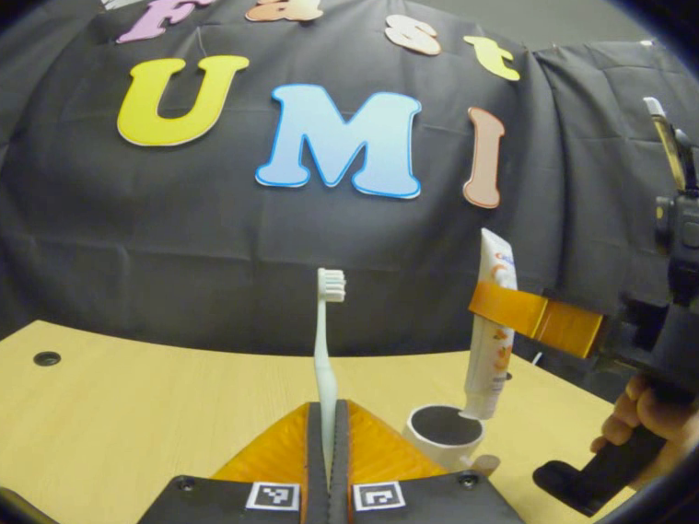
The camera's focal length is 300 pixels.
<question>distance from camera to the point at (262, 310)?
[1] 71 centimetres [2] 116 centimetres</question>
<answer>1</answer>
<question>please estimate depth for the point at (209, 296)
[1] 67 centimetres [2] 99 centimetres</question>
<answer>1</answer>
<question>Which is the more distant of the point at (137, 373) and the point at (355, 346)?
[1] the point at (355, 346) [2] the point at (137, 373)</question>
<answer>1</answer>
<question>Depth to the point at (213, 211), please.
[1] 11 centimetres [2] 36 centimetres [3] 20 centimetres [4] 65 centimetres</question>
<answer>4</answer>
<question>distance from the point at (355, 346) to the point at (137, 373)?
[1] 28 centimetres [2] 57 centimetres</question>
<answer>2</answer>
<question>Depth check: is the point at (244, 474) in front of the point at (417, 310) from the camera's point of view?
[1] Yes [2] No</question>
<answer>1</answer>
